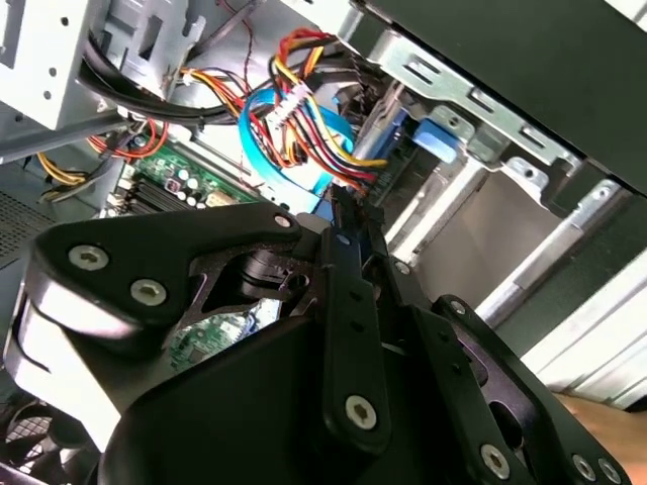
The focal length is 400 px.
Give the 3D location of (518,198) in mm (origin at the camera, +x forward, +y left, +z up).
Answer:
(232, -114, 24)

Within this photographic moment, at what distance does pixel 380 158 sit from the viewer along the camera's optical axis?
0.547 feet

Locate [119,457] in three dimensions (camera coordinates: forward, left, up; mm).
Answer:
(52, 26, -28)

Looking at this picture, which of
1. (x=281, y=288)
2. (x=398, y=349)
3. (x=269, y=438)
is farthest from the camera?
(x=281, y=288)

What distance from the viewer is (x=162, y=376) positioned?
0.070 m

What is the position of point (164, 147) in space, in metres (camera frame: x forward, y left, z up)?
(0.320, 0.127, 0.075)

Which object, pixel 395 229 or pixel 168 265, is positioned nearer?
pixel 168 265

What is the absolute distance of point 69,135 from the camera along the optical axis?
234 mm

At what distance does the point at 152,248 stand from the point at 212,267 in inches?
0.68

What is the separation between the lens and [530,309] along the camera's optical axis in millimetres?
162

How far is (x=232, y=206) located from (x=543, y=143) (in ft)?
0.361

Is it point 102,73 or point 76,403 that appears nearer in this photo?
point 76,403

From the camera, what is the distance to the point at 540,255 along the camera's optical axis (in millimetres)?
159

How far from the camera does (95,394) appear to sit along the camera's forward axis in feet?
0.213

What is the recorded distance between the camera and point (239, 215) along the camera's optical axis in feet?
0.349

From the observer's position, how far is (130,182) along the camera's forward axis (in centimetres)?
31.7

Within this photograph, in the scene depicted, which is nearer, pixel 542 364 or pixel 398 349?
pixel 398 349

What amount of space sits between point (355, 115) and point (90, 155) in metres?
0.234

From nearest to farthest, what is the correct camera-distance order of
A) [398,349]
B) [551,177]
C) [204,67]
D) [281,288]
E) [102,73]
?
[398,349], [281,288], [551,177], [102,73], [204,67]

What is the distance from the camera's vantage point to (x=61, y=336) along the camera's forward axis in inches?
2.64

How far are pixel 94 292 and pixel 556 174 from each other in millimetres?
155

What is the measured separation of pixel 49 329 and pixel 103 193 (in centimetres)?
33.0

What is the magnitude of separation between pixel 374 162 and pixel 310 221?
0.045 m
